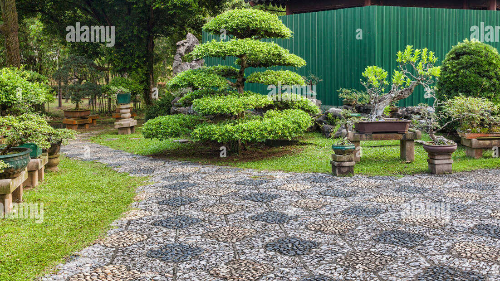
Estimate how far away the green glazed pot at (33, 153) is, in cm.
582.8
